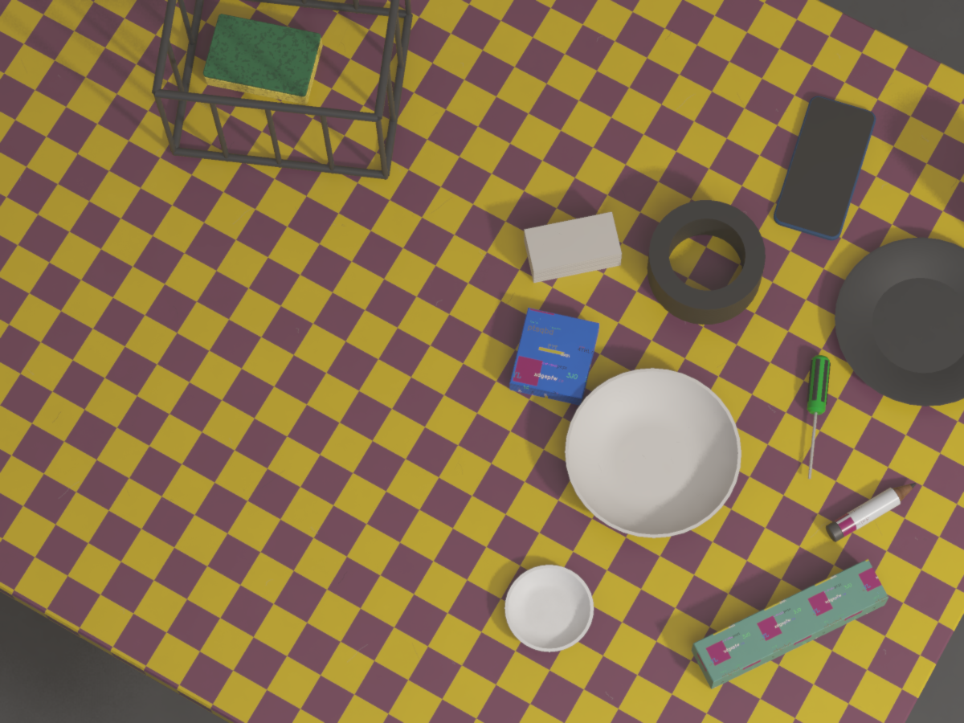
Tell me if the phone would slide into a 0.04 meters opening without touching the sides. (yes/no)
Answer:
No
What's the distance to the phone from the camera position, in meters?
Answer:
2.98 meters
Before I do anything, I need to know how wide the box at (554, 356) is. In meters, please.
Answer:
0.07 meters
